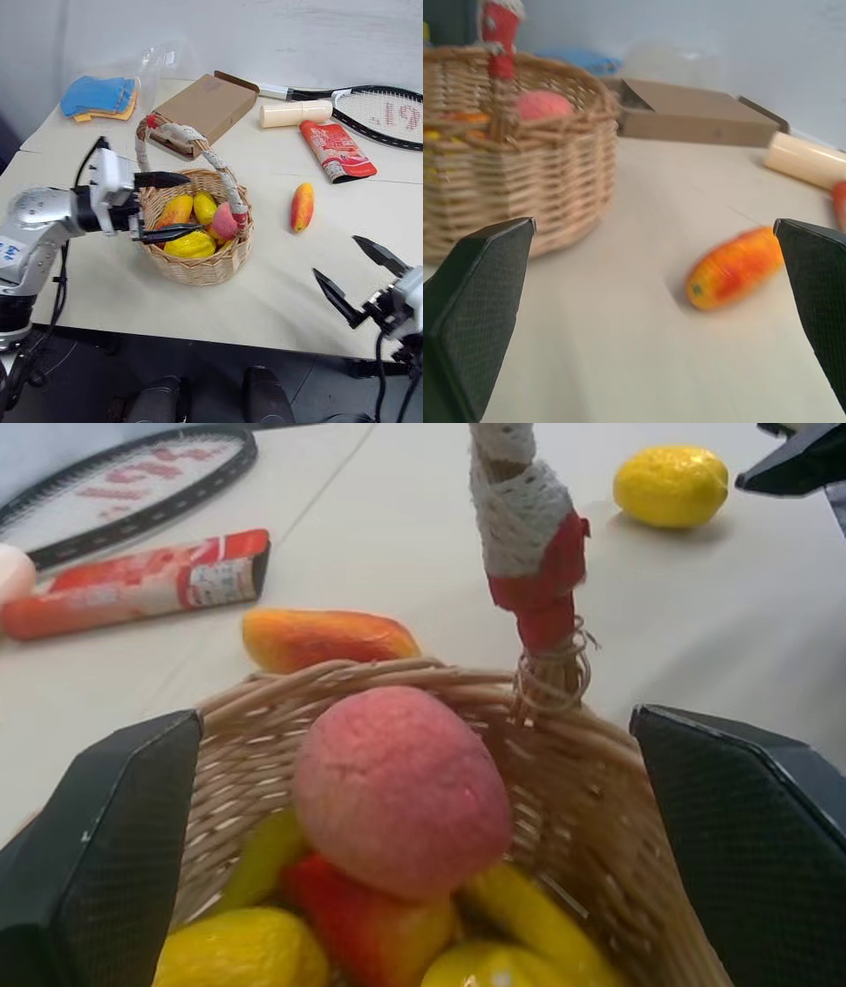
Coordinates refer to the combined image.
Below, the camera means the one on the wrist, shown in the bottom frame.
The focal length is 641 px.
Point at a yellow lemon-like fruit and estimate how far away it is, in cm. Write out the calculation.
Location: (669, 485)
Edges: (671, 445), (671, 527)
Apparent size = 527 - 445 = 82 px
True size ≈ 5.0 cm
Depth = focal length * true size / apparent size = 641 * 5.0 / 82 = 39.1 cm
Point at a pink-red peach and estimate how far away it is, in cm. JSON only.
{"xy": [399, 790], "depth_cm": 15.9}
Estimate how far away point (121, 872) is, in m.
0.069
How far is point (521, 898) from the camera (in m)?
0.177
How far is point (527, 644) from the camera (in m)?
0.148
